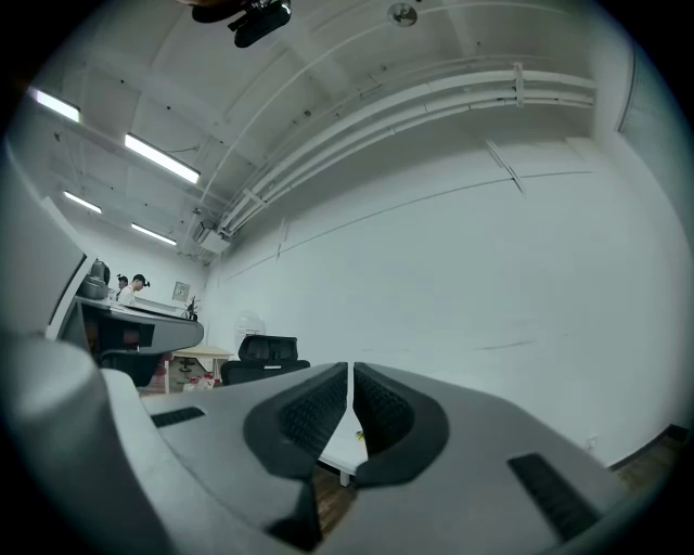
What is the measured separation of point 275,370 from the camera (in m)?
0.81

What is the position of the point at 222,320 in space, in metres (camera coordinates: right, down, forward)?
(-2.527, 0.802, 2.785)

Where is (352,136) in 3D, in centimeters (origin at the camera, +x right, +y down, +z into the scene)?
(4.2, -132.8, 121.8)

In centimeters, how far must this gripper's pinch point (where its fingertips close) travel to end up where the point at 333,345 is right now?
121.3

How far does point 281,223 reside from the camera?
7.615ft

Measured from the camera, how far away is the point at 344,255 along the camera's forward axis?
1.45 m

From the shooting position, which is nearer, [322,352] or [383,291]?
[383,291]

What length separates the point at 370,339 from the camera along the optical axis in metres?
1.08

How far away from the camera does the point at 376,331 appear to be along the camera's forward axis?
3.517 ft

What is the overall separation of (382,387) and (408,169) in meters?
1.79

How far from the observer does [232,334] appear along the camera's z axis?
2343 millimetres

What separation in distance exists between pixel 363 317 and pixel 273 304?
1214 mm

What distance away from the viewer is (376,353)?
1021 mm

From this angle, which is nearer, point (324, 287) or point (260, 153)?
point (324, 287)

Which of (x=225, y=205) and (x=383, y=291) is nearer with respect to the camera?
(x=383, y=291)

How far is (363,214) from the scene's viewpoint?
4.836 feet

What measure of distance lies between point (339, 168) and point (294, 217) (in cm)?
94.2

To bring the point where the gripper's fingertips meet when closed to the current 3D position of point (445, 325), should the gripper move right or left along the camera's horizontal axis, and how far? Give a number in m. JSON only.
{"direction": "right", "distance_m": 0.566}

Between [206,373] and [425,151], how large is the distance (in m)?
3.77

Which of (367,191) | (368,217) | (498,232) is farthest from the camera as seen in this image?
(367,191)

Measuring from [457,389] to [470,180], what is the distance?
1.54m

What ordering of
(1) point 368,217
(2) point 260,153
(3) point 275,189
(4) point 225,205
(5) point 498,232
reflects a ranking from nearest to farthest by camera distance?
(5) point 498,232
(1) point 368,217
(3) point 275,189
(2) point 260,153
(4) point 225,205

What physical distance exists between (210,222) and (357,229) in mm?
3459

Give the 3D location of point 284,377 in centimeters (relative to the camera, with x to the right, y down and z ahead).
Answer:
(-3.6, 5.5, 8.1)

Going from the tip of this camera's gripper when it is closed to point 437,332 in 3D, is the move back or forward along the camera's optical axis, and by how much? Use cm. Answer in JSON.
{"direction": "forward", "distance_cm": 75.9}

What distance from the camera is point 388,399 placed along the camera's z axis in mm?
70

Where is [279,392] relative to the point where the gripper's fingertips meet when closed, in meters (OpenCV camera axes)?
(-0.025, 0.000, -0.042)
